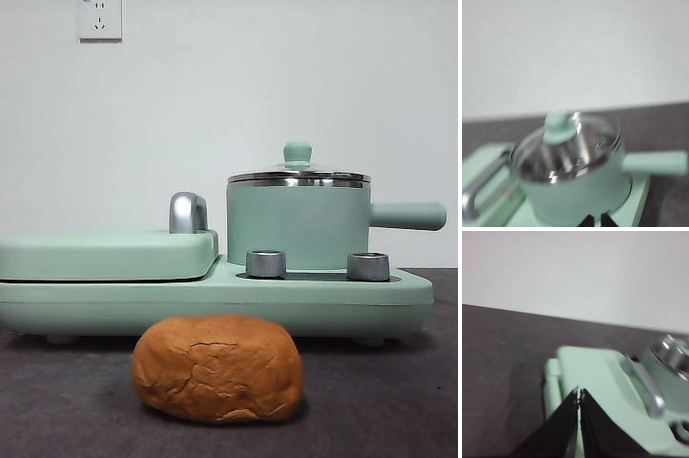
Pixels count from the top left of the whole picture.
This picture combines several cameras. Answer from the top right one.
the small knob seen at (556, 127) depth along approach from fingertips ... 25.8 centimetres
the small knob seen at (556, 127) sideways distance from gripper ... 5.1 centimetres to the left
